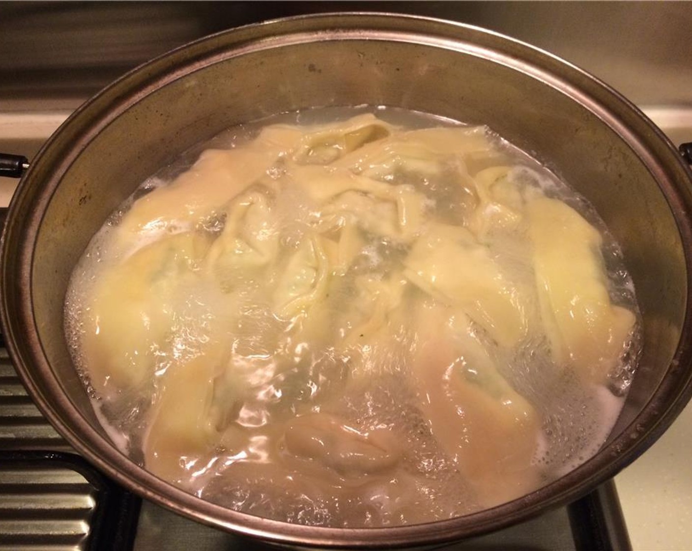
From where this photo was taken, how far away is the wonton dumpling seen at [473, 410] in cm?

32.5

